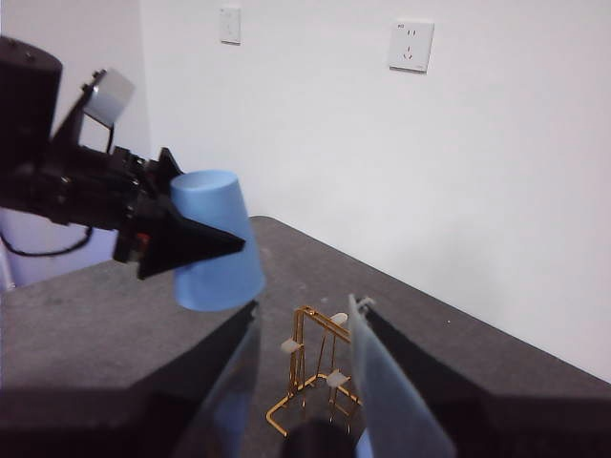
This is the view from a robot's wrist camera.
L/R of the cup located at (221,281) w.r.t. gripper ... Left
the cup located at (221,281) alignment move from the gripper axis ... Left: 7.6 cm and down: 9.9 cm
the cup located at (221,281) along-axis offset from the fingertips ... 20.4 cm
